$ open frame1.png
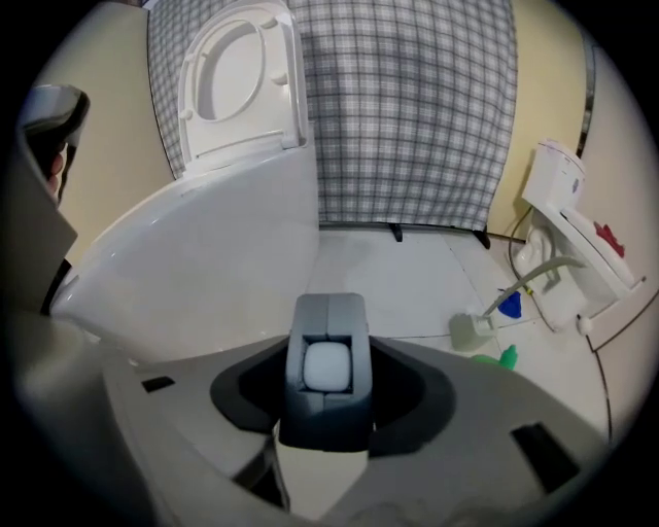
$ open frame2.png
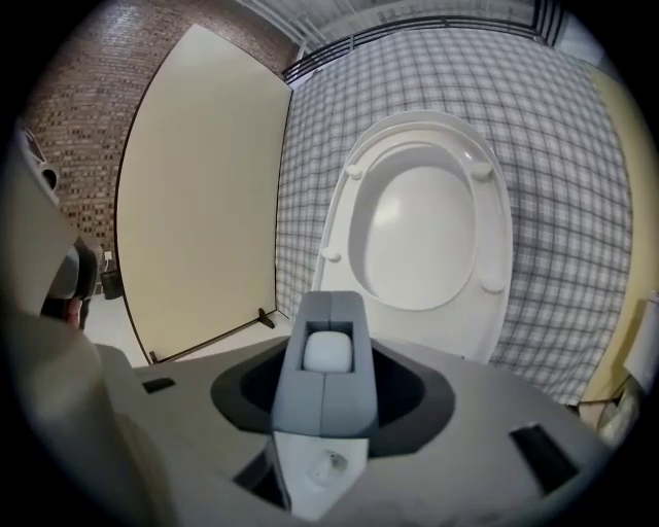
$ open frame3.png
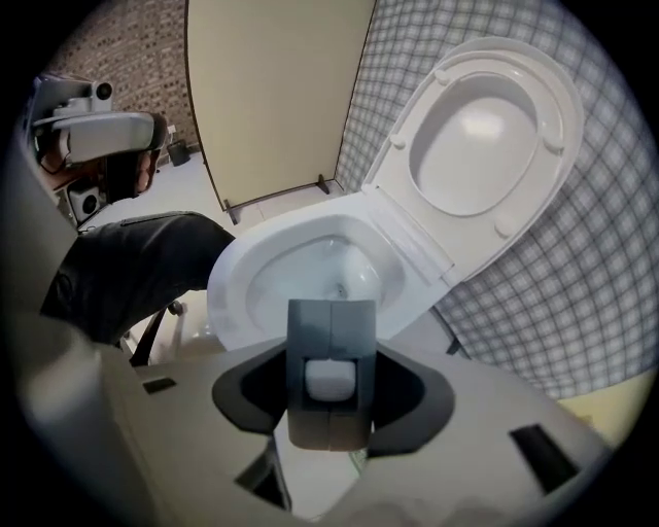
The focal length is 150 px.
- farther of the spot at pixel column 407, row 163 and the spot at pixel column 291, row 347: the spot at pixel column 407, row 163
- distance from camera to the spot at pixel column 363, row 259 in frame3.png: 480 mm
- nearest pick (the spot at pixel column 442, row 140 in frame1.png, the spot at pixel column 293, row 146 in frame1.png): the spot at pixel column 293, row 146 in frame1.png
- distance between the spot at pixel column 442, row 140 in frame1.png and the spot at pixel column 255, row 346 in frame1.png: 802 mm
